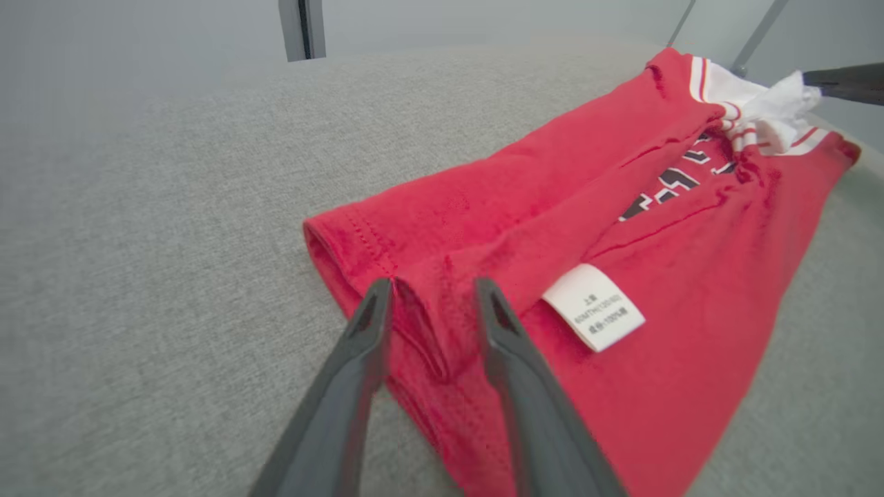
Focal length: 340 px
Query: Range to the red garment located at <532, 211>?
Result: 16.4 centimetres
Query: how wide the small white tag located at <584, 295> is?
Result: 3.0 centimetres
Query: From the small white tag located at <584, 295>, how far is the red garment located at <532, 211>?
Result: 5.6 centimetres
